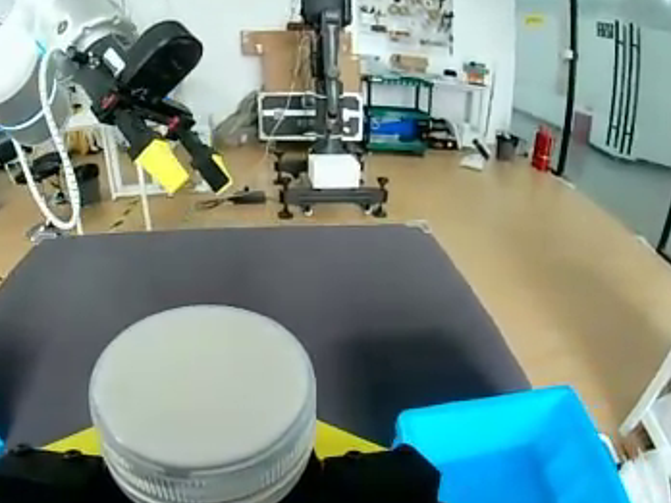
the spot at pixel <483, 101> or the spot at pixel <473, 201> nearer to camera
The spot at pixel <473, 201>.
i need the depth for the spot at pixel <477, 182>
[m]
About 3.38 m.
Which lies at the greater depth: the spot at pixel <442, 118> or the spot at pixel <151, 209>?
The spot at pixel <442, 118>.
